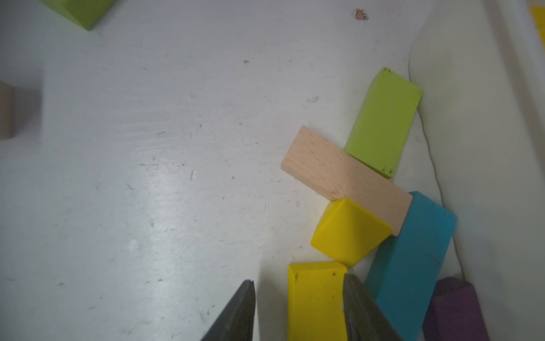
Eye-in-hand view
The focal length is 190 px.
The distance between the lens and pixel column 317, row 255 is 0.111m.
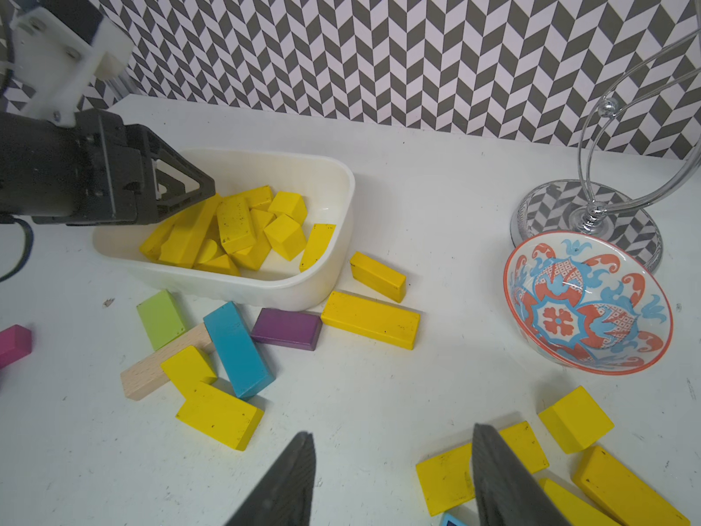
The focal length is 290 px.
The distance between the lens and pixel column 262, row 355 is 0.279m.
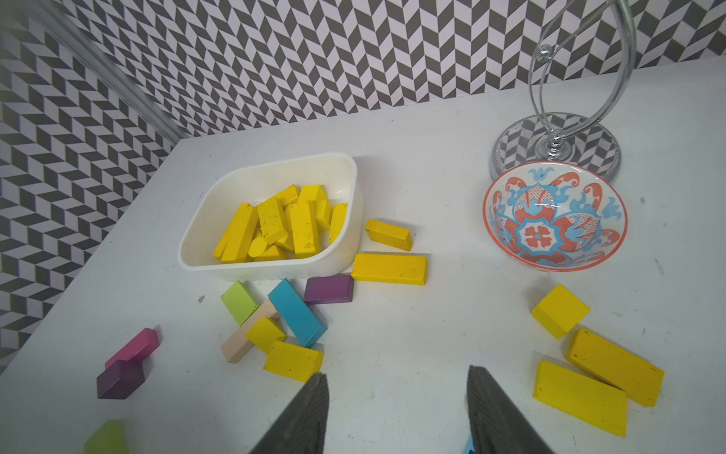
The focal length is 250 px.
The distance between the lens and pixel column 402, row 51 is 0.427m.
